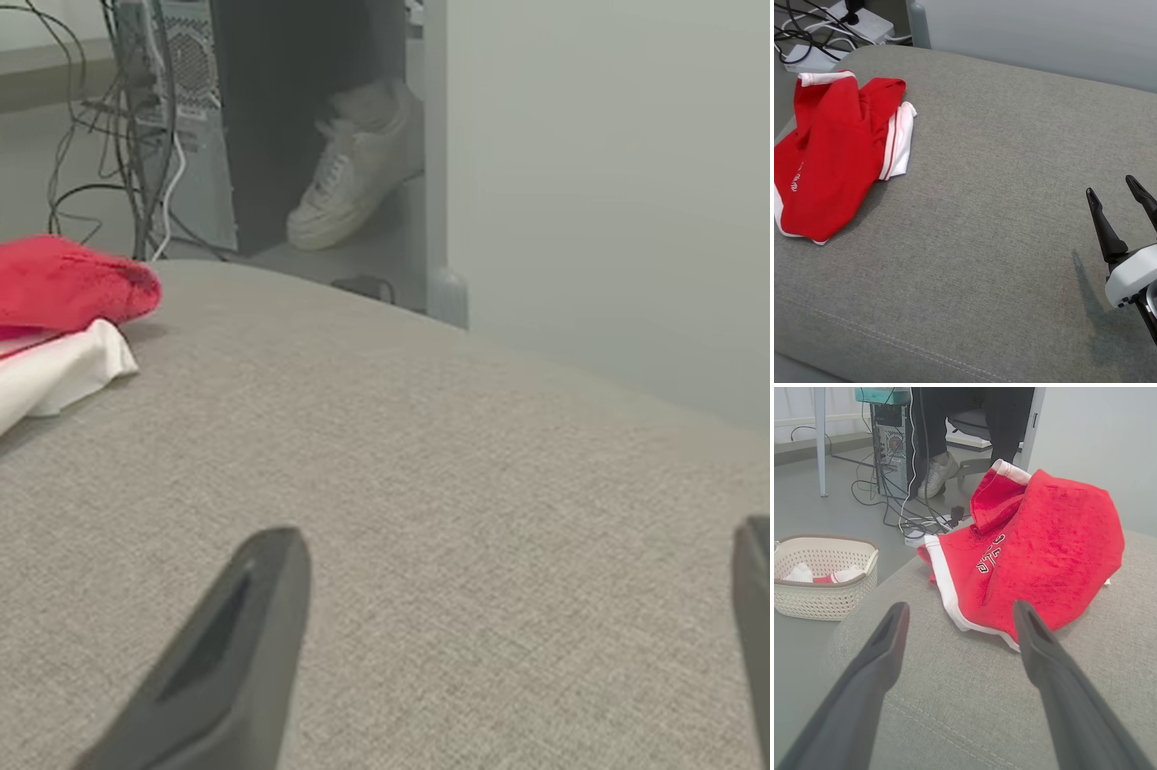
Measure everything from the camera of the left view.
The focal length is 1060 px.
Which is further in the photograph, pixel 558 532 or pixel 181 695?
pixel 558 532

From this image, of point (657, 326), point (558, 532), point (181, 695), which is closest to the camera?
point (181, 695)

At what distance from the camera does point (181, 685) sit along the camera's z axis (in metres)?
0.087

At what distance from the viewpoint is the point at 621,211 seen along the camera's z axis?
74.1 centimetres

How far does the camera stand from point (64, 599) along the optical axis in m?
0.318

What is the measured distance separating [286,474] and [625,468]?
0.400ft

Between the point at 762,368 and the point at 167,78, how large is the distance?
2.648 feet

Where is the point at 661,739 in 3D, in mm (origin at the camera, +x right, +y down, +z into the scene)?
(68, 87, 256)

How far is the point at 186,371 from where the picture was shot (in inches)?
17.90

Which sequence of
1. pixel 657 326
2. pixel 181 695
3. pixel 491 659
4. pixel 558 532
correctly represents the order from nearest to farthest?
pixel 181 695
pixel 491 659
pixel 558 532
pixel 657 326

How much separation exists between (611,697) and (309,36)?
1.055 metres

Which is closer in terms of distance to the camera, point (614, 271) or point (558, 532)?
point (558, 532)

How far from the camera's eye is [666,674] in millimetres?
276

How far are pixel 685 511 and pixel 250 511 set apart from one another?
0.146 meters

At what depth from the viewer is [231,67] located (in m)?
1.211

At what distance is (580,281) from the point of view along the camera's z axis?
2.603ft

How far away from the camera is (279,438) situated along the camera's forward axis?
1.311 ft

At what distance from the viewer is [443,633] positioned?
295mm

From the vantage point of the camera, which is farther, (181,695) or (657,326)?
(657,326)

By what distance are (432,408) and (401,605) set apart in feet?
0.432

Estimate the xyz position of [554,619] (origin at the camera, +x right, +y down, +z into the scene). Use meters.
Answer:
(0.048, 0.066, 0.298)

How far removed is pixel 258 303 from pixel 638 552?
0.264m

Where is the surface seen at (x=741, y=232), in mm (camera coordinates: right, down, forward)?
(234, -100, 677)
